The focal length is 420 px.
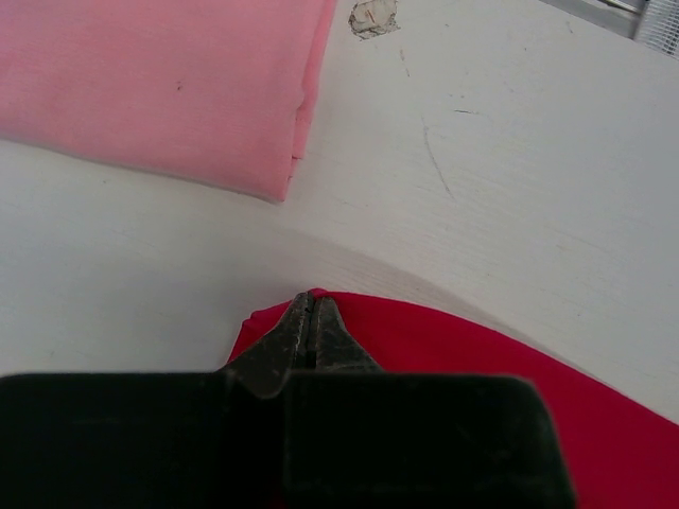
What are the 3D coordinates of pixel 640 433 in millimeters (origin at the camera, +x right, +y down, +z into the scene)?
(148, 84, 198)

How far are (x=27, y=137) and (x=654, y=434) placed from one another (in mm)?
322

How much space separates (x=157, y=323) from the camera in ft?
0.62

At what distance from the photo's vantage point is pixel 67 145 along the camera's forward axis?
18.3 centimetres

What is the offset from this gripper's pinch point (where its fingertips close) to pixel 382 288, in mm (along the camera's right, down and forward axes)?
(30, -2, 53)

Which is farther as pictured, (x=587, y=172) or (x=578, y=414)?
(x=587, y=172)

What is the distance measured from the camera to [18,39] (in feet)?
0.57

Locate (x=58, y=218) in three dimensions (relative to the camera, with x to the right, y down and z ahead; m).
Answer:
(-0.127, -0.018, 0.192)

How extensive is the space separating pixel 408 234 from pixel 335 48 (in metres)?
0.10

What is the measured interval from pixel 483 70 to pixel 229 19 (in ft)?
0.44

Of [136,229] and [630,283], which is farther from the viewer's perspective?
[630,283]

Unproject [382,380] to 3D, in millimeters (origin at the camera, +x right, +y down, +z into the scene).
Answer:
(4, 10, 34)

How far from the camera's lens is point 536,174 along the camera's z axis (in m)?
0.22

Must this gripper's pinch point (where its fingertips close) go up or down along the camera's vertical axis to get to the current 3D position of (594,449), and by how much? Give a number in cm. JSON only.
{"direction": "down", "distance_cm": 7.4}

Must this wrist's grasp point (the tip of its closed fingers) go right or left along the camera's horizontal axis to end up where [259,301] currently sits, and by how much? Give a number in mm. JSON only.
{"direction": "left", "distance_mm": 29}

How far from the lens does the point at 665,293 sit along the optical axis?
21.7cm

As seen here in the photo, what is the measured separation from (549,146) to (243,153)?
0.526ft

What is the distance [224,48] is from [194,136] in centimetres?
4.1

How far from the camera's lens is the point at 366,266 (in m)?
0.20

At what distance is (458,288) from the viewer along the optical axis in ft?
0.68

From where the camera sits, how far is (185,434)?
3.2 cm

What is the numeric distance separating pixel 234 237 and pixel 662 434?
0.743 feet

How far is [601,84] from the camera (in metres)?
0.23

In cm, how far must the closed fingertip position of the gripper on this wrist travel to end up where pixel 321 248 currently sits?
5.7
